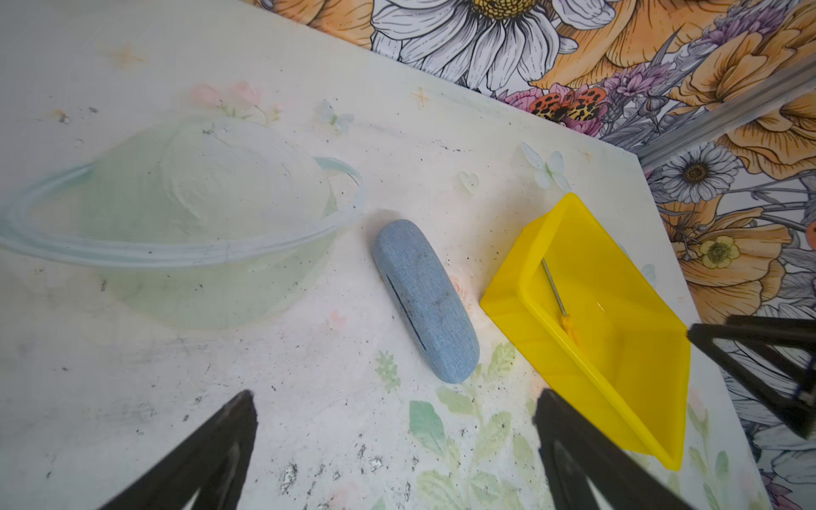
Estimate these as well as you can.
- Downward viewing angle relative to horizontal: 57 deg
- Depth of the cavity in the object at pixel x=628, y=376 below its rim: 2.8 in
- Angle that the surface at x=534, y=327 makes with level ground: 86 deg
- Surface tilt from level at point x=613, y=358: 2 deg
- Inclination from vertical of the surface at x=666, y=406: 4 deg
